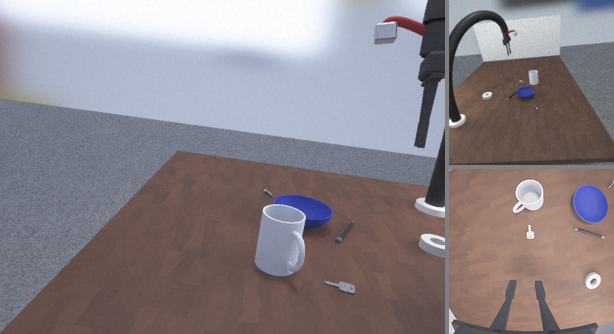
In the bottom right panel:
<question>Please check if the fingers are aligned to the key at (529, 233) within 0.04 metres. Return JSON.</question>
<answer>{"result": false}</answer>
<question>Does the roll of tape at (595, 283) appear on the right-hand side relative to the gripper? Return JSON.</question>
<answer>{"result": true}</answer>
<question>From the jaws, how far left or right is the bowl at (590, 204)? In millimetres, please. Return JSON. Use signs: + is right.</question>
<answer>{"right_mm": 233}</answer>
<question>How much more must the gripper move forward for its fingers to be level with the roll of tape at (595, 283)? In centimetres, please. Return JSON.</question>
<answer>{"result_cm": 21}</answer>
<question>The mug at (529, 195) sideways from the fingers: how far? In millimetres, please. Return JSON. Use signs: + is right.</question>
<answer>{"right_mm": 10}</answer>
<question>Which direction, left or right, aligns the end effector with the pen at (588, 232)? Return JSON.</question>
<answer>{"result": "right"}</answer>
